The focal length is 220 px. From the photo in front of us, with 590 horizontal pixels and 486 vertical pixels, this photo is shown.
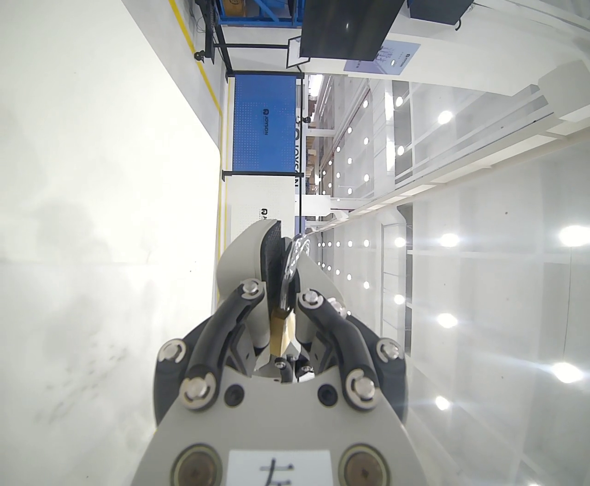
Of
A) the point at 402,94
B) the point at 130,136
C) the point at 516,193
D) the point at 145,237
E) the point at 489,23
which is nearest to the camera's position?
the point at 130,136

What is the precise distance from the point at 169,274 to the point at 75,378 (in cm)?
20.9

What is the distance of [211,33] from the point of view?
1941 millimetres

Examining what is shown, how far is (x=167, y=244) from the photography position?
0.37 meters

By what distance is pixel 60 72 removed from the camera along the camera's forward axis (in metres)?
0.16

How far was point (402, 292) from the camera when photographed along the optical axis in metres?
7.63

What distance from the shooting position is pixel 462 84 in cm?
300.1

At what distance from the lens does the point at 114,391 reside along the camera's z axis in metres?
0.25

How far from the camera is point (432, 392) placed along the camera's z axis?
254.56 inches

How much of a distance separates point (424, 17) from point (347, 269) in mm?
8694

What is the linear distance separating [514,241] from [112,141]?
7561 mm

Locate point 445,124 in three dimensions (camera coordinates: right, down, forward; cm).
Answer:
(431.5, -323.2, 573.8)

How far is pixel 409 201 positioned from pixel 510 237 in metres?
3.15

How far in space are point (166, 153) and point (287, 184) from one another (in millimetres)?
2978

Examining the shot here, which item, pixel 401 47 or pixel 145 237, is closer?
pixel 145 237

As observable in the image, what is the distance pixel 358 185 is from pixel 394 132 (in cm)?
217.2

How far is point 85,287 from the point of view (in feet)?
0.68

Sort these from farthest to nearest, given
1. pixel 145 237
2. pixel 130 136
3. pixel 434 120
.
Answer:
pixel 434 120, pixel 145 237, pixel 130 136

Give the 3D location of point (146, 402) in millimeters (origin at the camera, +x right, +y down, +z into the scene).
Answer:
(-215, 244, 321)

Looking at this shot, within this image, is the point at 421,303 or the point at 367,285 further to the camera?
the point at 367,285

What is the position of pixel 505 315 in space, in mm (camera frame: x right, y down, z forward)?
(5454, 1791, 5106)

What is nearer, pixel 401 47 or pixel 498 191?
pixel 401 47

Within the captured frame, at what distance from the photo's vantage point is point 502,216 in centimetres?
530.7
